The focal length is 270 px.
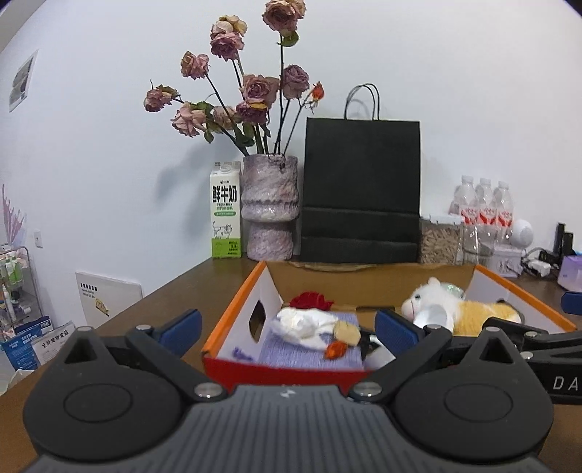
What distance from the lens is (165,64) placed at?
0.680 m

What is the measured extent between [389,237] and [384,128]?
23.4 centimetres

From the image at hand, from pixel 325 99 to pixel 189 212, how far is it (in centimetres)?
49.7

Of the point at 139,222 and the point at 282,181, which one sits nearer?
the point at 282,181

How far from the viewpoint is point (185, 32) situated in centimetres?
64.4

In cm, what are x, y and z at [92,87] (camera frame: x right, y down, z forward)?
(-79.2, -62.8, 74.6)

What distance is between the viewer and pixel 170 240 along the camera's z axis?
0.796m

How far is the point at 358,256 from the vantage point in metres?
0.575

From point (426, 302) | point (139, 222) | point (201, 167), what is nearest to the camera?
point (426, 302)

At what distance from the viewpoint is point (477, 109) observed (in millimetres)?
544

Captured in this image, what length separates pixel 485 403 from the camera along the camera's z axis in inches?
1.69

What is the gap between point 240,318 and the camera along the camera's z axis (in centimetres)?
23.0

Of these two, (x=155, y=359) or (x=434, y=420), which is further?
(x=155, y=359)

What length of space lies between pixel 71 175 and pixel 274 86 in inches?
37.75

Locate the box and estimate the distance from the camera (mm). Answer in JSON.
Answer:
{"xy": [233, 309], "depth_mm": 222}

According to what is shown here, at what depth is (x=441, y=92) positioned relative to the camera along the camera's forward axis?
55.8cm

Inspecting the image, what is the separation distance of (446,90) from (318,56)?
0.358 m

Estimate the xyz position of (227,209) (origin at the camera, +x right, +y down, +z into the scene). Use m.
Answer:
(-0.145, -0.082, 0.633)
